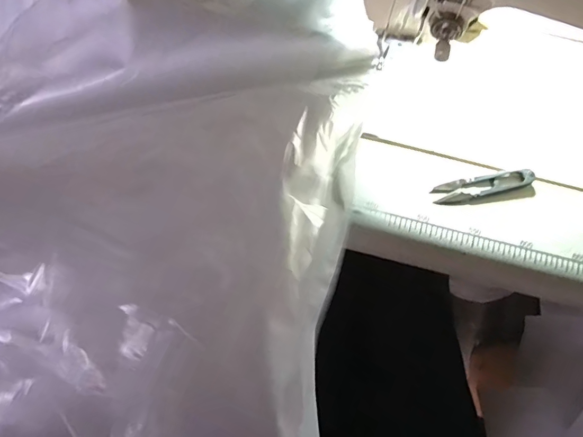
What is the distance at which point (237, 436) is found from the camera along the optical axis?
0.268 metres

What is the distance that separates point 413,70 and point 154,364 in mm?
475

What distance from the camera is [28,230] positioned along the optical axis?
0.280 metres

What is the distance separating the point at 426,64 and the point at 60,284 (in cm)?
48.8

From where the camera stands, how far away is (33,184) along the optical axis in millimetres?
300

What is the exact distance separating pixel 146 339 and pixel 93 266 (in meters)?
0.058

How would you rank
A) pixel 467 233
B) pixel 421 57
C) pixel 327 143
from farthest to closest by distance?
pixel 421 57 > pixel 467 233 > pixel 327 143

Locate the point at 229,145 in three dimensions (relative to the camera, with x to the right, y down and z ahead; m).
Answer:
(-0.047, -0.056, 0.323)

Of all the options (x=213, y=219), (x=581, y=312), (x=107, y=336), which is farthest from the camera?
(x=581, y=312)

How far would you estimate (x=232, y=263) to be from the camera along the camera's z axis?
0.274 metres

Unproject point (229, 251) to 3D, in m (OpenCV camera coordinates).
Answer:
(-0.040, 0.021, 0.276)

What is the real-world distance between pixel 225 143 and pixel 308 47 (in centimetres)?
16.6

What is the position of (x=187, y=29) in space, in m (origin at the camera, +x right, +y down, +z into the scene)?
(-0.095, -0.172, 0.387)

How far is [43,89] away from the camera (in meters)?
0.370

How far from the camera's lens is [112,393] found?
9.85 inches

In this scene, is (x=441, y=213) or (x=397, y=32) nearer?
(x=397, y=32)

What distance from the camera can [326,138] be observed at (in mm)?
344

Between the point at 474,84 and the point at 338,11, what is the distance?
0.669 ft

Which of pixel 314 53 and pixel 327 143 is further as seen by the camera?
pixel 314 53

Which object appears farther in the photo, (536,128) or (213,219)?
(536,128)

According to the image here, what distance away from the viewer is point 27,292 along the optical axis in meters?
0.263

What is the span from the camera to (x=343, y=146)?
385 millimetres

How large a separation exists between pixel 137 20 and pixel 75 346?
0.927ft
